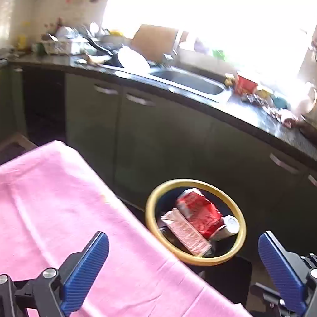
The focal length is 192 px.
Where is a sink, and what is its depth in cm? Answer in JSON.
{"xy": [191, 80], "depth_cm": 98.0}
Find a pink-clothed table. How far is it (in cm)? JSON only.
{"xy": [44, 211], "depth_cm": 26.3}
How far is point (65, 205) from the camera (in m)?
0.286
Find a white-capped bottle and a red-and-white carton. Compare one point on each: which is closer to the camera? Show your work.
White-capped bottle: pixel (230, 223), depth: about 43.0 cm
Red-and-white carton: pixel (185, 234), depth: about 37.5 cm
Depths: 37.5 < 43.0
Closer: red-and-white carton
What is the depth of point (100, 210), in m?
0.305
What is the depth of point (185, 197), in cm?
41.6
